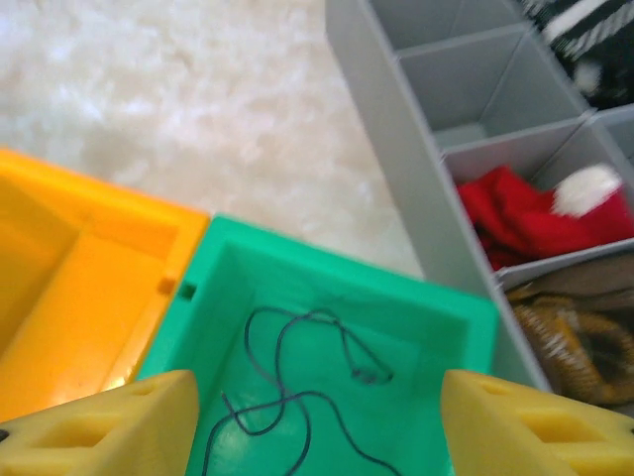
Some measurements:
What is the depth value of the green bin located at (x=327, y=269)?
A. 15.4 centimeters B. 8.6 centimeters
A.
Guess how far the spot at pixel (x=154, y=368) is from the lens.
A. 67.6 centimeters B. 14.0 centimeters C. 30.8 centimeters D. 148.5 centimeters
B.
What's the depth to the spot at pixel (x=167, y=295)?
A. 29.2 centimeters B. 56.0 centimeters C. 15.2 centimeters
C.
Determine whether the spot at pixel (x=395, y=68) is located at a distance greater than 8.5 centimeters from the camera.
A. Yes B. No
A.
